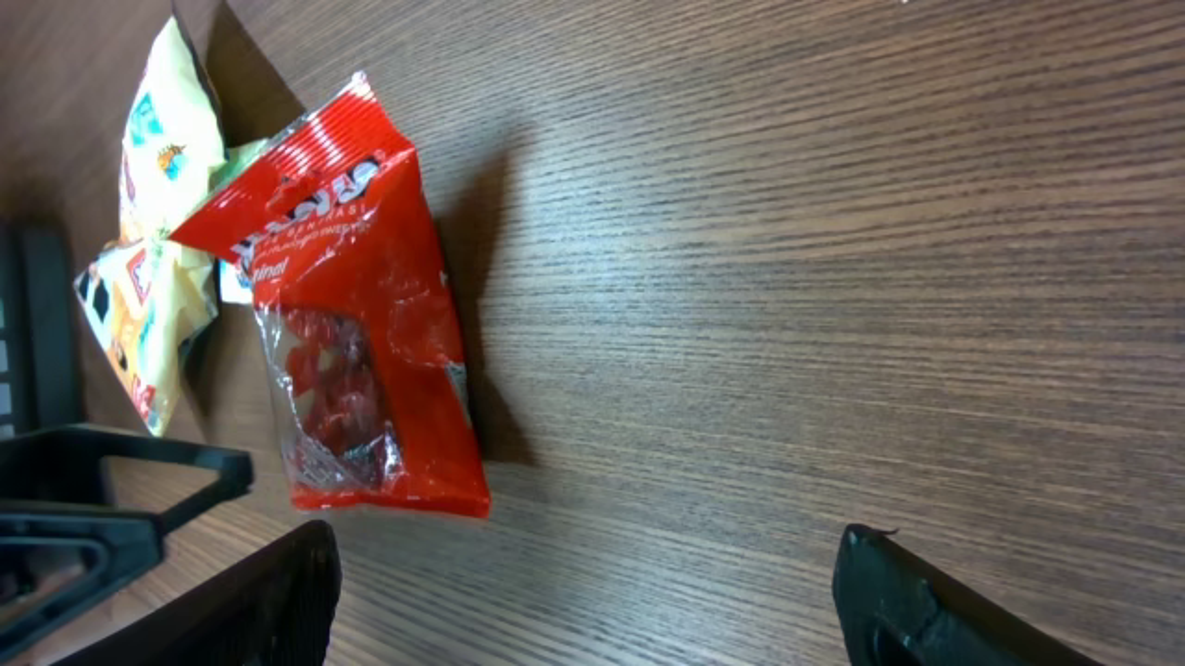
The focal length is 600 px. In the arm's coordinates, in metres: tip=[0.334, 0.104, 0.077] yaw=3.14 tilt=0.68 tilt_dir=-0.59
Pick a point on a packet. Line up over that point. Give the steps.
Packet: at (319, 221)
Going straight down, the gripper lands at: (765, 437)
Error right in the image ~ -0.143 m
Error up in the image ~ 0.065 m
Image right, in the arm's axes = (cos(yaw), sin(yaw)) = (cos(3.14), sin(3.14)) = (-1.000, 0.002)
Image up, in the arm's axes = (-sin(yaw), cos(yaw)) = (-0.002, -1.000)
Move = error right * image right + error up * image up = -0.143 * (-1.000, 0.002) + 0.065 * (-0.002, -1.000) = (0.143, -0.065) m
Goal = tip + move = (0.334, 0.104) + (0.143, -0.065) = (0.477, 0.039) m
Distance to move = sqrt(0.143**2 + (-0.065)**2) = 0.157 m
Lined up before the move (within 0.02 m)? 0.157 >= 0.02, so no
